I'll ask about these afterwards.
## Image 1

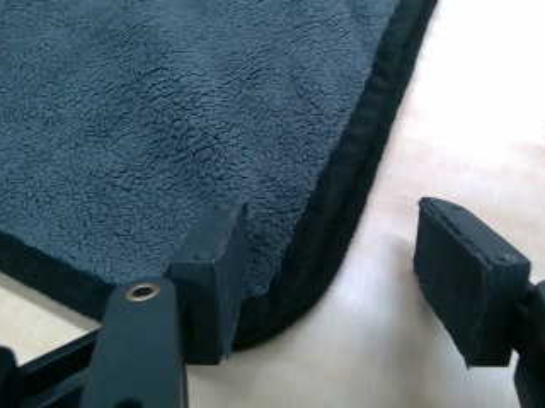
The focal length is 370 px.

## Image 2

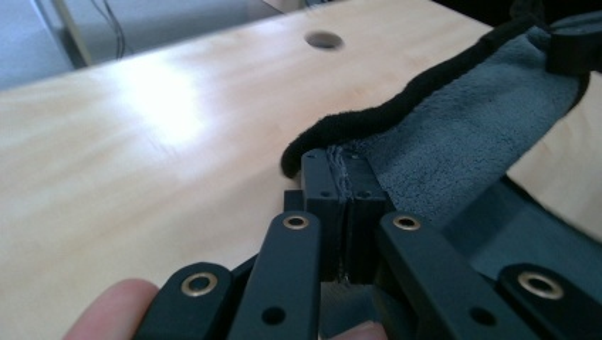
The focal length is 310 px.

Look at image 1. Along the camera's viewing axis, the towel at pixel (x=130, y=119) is 13 centimetres out.
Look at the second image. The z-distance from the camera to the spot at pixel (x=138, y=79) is 31 centimetres.
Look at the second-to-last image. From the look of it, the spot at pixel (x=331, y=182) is 11 centimetres from the camera.
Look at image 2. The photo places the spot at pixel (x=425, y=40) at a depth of 43 centimetres.
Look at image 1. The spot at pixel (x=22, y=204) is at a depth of 11 centimetres.
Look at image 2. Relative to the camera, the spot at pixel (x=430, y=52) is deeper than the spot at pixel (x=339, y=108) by 9 centimetres.
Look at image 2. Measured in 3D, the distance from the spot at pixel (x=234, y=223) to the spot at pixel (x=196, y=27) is 150 centimetres.
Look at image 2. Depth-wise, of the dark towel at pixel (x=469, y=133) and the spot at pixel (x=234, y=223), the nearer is the dark towel at pixel (x=469, y=133).
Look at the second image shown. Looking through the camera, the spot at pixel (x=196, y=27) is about 146 centimetres away.
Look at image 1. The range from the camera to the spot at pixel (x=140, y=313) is 6 centimetres.
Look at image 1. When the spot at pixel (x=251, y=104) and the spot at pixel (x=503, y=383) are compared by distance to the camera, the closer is the spot at pixel (x=503, y=383).
